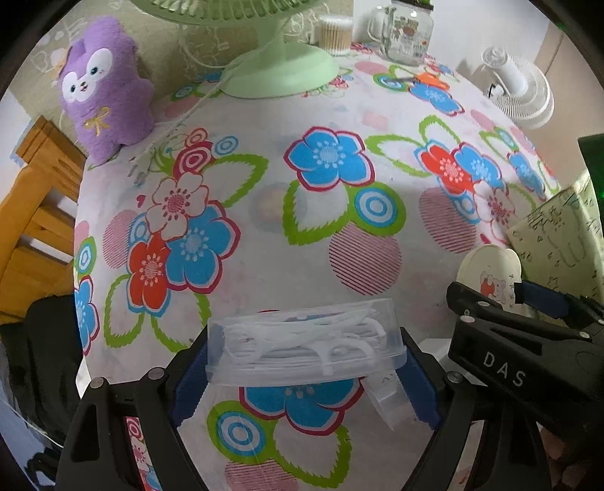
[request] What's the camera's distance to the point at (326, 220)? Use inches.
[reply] Depth: 6.9 in.
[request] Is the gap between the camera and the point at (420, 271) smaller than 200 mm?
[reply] yes
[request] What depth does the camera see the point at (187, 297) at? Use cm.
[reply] I'd estimate 16.3 cm.
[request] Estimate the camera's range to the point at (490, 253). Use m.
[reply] 0.135 m or so.
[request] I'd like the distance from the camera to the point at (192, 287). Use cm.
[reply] Roughly 16.6 cm from the viewpoint.
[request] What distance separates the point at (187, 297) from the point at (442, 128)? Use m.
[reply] Estimated: 0.322 m.
